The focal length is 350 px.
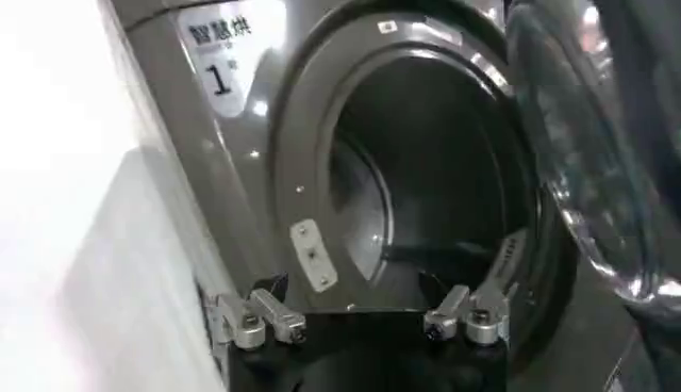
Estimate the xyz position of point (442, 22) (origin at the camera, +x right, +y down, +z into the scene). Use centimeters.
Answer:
(17.2, -28.8, 57.9)

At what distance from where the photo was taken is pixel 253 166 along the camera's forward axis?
433mm

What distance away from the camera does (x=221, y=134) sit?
418 mm

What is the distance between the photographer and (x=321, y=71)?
1.600ft

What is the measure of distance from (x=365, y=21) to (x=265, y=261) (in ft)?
1.250

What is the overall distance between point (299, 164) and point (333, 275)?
0.504 ft

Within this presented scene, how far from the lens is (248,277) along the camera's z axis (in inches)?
16.66

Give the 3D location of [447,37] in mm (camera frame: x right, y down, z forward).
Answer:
(183, -266, 586)

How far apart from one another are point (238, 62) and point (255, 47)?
0.029 meters

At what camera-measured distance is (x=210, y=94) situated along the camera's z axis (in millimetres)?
416

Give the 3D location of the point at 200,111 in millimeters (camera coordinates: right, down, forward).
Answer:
(-163, -100, 413)

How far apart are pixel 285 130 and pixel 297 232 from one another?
0.133 meters

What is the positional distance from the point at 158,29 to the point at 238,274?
0.302 meters

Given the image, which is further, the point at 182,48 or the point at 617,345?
the point at 617,345

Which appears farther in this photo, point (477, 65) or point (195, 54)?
point (477, 65)

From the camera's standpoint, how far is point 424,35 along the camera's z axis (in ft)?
1.882

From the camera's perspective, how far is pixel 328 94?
49.2 cm

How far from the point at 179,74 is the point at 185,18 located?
0.213ft

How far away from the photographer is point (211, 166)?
1.370 feet

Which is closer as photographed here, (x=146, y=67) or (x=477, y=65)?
(x=146, y=67)

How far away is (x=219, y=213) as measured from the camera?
0.419 m
